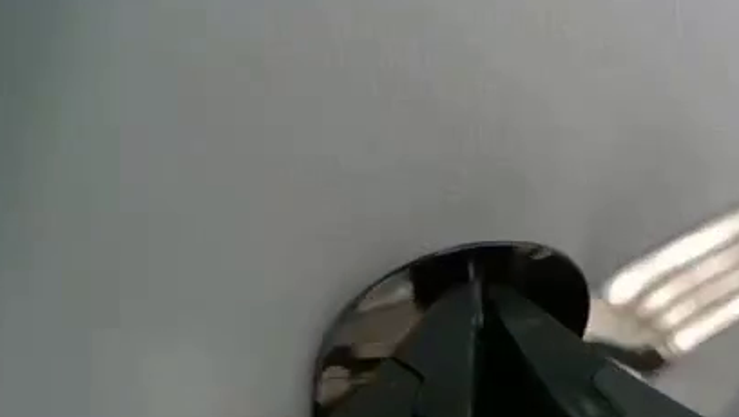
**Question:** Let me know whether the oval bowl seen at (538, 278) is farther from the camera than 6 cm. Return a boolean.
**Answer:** true

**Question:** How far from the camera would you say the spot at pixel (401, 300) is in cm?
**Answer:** 11.2 cm

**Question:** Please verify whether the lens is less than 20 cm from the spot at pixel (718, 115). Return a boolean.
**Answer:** true

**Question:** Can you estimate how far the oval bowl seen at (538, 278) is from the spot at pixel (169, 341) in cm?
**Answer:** 7.0 cm

